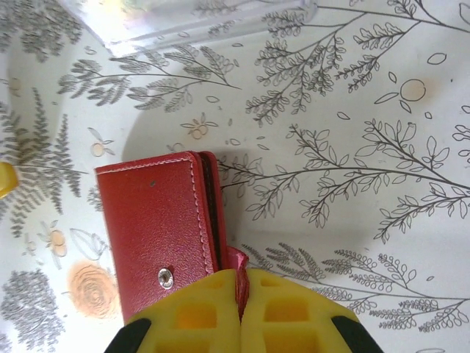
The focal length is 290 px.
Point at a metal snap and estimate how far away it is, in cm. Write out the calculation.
Location: (165, 276)
Endpoints: (163, 268), (168, 289)
Apparent size = sqrt((168 - 163)^2 + (289 - 268)^2) = 22 px
True size ≈ 1.0 cm
Distance = focal length * true size / apparent size = 290 * 1.0 / 22 = 13.2 cm
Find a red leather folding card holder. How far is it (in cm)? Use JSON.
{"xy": [162, 201], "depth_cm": 12.5}
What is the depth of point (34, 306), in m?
0.196
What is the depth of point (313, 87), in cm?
12.6
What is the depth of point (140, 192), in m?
0.130
